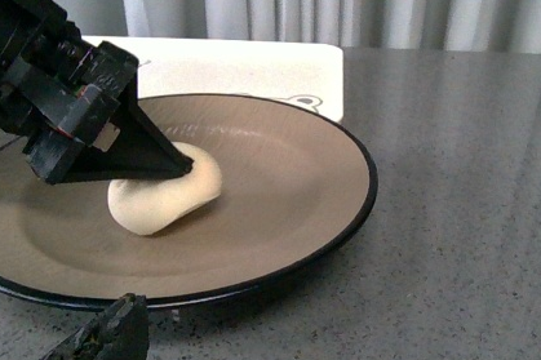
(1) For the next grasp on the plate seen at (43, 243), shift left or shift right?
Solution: Looks like left.
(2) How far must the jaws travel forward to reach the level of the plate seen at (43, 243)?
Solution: About 13.2 cm, forward only.
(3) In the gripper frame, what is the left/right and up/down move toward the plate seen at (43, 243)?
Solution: The gripper should go 13.8 cm to the left and 7.9 cm down.
